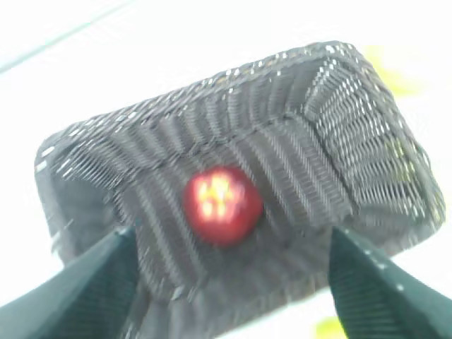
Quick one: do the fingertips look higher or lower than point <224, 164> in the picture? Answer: lower
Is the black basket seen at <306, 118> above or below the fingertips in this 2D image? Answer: above
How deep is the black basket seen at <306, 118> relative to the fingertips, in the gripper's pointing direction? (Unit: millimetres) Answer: 234
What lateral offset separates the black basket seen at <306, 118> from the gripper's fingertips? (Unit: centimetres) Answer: right 7.5
